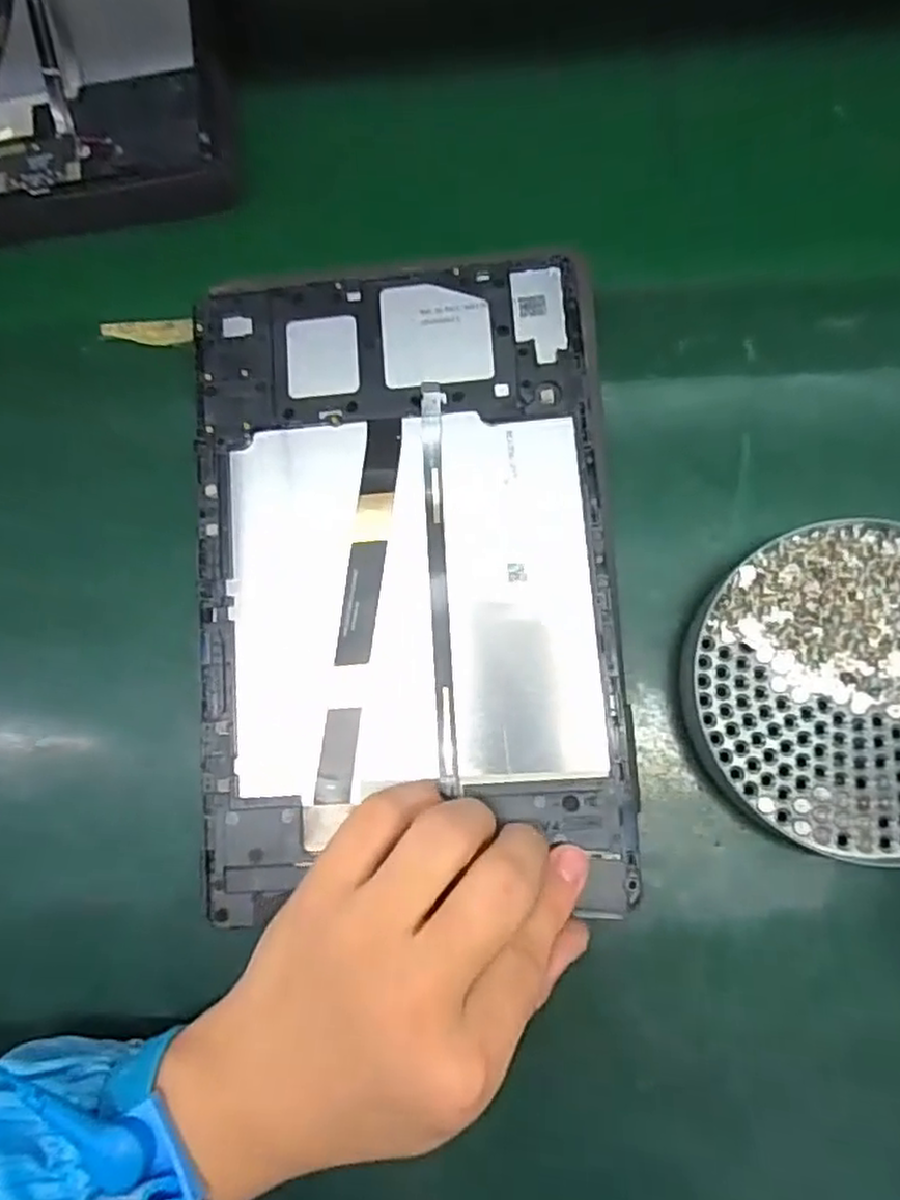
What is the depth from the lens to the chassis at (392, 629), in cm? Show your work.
Opposite edges: (561, 251), (582, 916)
Real size parallel to the image plane ≈ 24.3 cm
Size in pixels = √((582 − 561)² + (916 − 251)²) = 665 px
Focal length ≈ 750 px
Depth = focal length × real size ÷ size in pixels = 750 × 24.3 ÷ 665 = 27.4 cm
